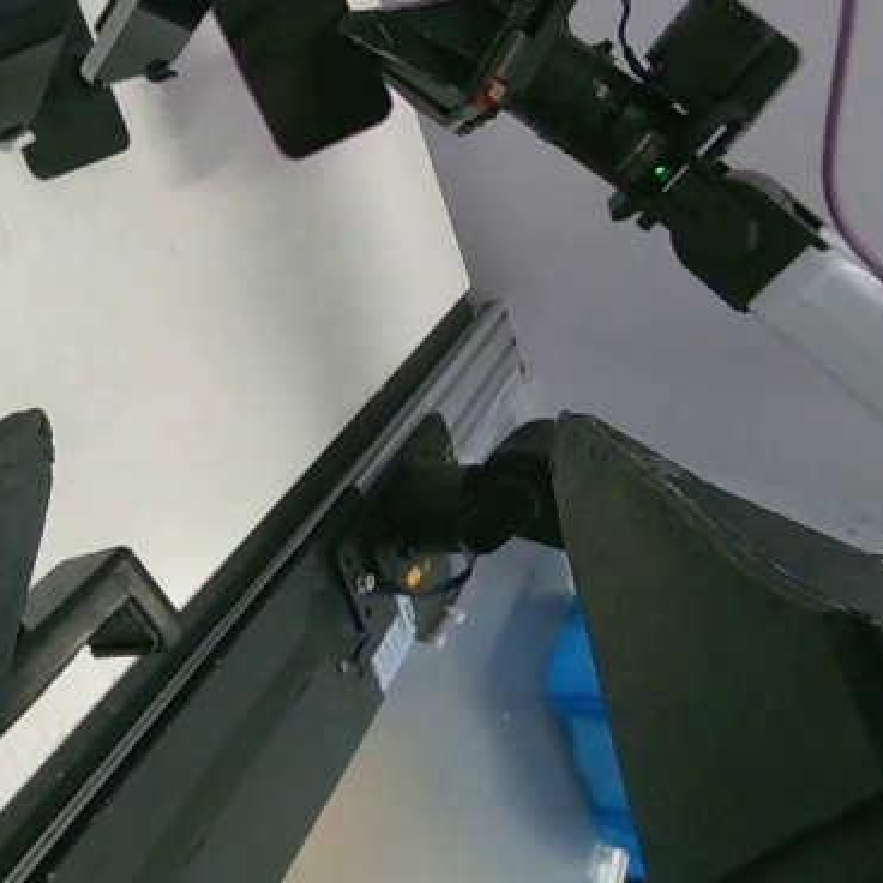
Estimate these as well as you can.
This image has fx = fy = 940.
fingertip advance needed to reach the dark phone at pixel (317, 89) = 13 in
